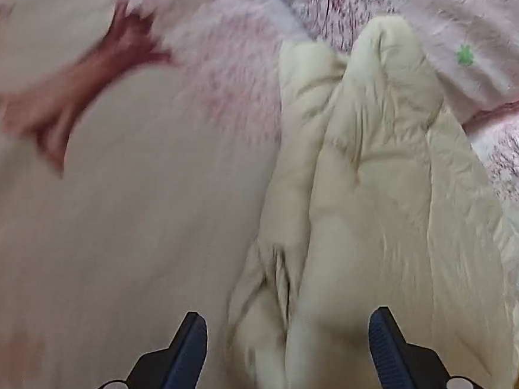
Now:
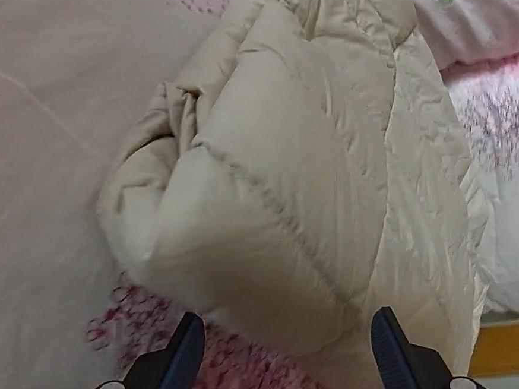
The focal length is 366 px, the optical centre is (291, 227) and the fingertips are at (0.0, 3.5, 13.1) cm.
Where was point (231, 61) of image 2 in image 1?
[304, 218]
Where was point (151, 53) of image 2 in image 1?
[232, 204]
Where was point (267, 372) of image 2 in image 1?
out of view
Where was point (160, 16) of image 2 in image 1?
[229, 163]
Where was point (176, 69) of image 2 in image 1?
[256, 214]
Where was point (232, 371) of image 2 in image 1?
out of view
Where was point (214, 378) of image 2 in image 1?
out of view
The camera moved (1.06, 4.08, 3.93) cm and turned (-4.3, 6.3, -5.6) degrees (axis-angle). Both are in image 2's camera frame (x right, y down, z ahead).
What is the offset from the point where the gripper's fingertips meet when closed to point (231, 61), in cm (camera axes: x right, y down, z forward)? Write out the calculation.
In image 1: (304, 218)
Lens distortion: too large to triangulate
Depth ≈ 11.3 cm
Right of the camera ≈ -2.0 cm
Down from the camera ≈ -5.6 cm
From the fingertips = (right, down, depth) - fingertips = (-2.0, -5.6, 11.3) - (0.0, 3.5, 13.1) = (-2.0, -9.1, -1.8) cm
Would closing now pinch that exact spot? no
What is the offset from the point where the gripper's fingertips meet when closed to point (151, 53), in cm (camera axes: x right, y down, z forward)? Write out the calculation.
In image 1: (232, 204)
Lens distortion: too large to triangulate
Depth ≈ 12.1 cm
Right of the camera ≈ -5.4 cm
Down from the camera ≈ -6.7 cm
From the fingertips = (right, down, depth) - fingertips = (-5.4, -6.7, 12.1) - (0.0, 3.5, 13.1) = (-5.4, -10.2, -1.0) cm
Would closing now pinch that exact spot? no
